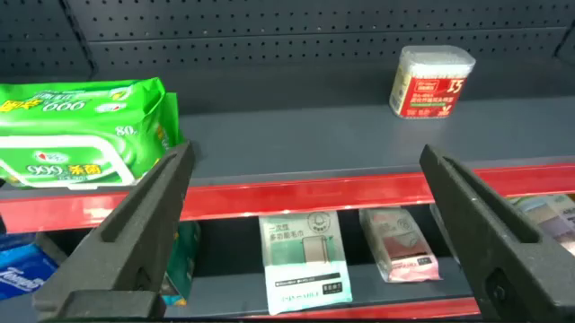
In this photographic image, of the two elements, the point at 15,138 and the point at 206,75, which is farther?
the point at 206,75

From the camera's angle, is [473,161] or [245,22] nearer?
[473,161]

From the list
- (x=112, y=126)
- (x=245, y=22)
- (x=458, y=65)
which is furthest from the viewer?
(x=245, y=22)

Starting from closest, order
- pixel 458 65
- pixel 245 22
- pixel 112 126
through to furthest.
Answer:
pixel 112 126, pixel 458 65, pixel 245 22

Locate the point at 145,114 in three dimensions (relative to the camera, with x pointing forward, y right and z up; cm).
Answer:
(25.4, -12.0, 4.5)

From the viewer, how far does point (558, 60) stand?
1.849 feet

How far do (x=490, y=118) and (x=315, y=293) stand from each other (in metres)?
0.445

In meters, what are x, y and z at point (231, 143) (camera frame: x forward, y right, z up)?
(0.384, -0.070, 0.031)

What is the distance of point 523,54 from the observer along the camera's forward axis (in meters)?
0.583

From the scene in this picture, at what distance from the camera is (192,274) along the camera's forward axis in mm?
716

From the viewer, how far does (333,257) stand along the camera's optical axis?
63.6 cm

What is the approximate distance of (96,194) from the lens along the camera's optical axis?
33.3 centimetres

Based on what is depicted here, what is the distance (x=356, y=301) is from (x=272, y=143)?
0.443m

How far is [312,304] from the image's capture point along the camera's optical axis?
1.992ft

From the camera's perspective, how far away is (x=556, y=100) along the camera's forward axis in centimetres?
44.1

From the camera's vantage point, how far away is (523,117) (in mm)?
407

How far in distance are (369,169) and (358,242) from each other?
1.462ft

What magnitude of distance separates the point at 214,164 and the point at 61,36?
425 mm

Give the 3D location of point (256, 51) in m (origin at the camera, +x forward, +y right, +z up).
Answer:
(0.554, -0.055, 0.216)

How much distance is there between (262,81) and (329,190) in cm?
26.4

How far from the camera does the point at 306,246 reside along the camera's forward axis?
0.638m

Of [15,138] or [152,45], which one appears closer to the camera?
[15,138]

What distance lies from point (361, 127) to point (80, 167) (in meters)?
0.330
